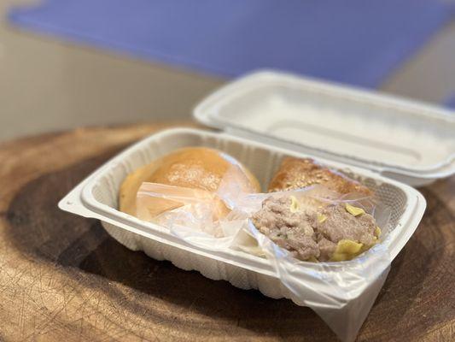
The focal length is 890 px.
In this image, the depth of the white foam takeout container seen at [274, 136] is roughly 0.59 meters.
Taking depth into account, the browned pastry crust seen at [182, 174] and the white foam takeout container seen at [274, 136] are 0.10 meters apart.
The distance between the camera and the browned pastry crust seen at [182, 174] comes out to 0.52 meters.
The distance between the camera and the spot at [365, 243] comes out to 0.46 meters.
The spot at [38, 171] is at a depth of 0.59 meters.
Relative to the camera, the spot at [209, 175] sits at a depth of 0.52 meters.
